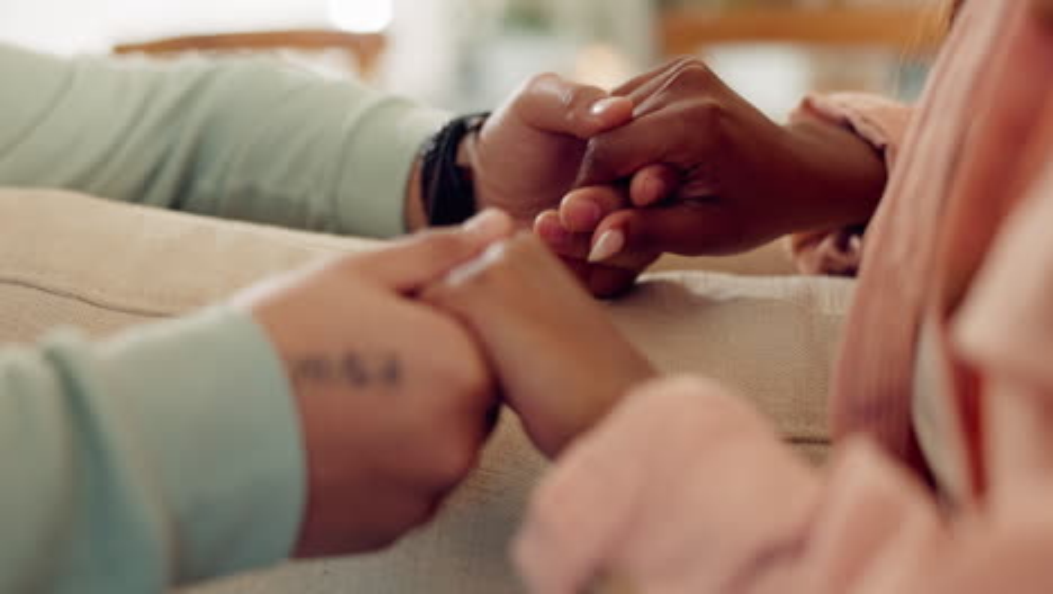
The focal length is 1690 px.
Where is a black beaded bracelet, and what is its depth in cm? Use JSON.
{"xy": [448, 174], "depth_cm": 100.7}
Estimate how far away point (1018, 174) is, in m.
0.64
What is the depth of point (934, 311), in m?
0.64
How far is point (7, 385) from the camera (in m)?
0.63
